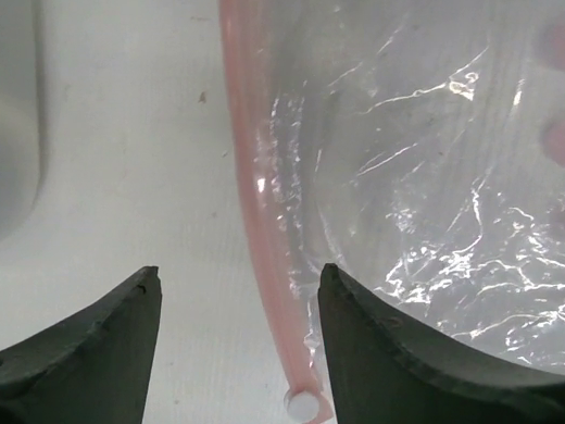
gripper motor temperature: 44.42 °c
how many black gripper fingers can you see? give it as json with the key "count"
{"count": 2}
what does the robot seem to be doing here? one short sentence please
it seems to be reaching for the end of the pink strip on a clear plastic bag, maybe to work its zipper.
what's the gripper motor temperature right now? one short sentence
the gripper motor is at 44.42 °c.
Can you measure the bag at (477, 172) to the pink zipper at (251, 172)?
Best guess: 10.6 cm.
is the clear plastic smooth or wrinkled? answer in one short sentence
the clear plastic is wrinkled.
